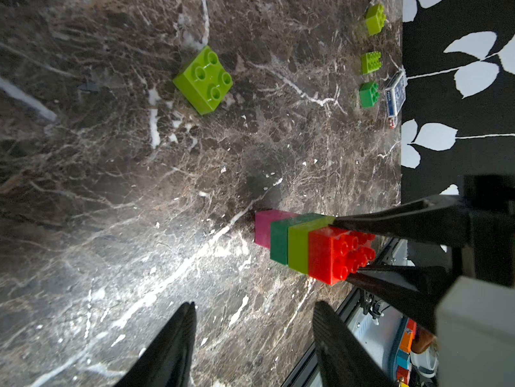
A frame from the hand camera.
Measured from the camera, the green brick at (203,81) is 15.2 centimetres away.
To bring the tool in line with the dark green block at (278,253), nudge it right.
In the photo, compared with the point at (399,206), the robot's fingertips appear lower.
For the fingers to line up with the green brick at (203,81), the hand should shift 3.3 centimetres left.
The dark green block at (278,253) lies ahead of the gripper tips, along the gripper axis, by 7.9 centimetres.
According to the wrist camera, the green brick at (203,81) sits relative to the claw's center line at 8.1 centimetres up.
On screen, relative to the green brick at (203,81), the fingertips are lower.
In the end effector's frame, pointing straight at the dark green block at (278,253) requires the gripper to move down.
